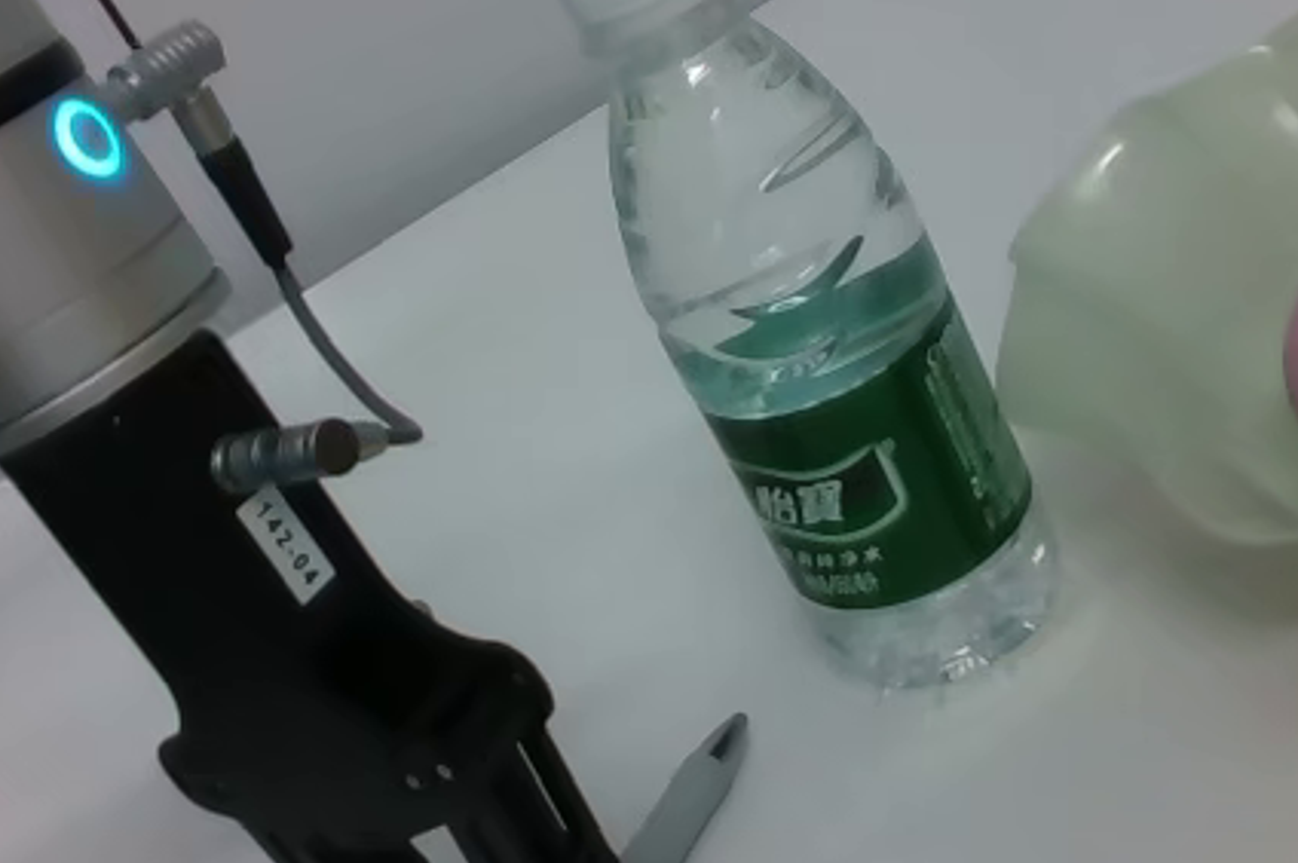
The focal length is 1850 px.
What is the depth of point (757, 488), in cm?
39.6
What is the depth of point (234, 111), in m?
0.830
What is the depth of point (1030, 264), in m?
0.432
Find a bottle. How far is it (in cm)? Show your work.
Location: (815, 362)
Endpoints: (666, 347), (924, 227)
Span in pixels = √((924 − 666)² + (347 − 227)²) = 285 px
Actual span ≈ 5.8 cm
Distance from the camera = focal length × actual span / span in pixels = 1850 × 5.8 / 285 = 37.6 cm
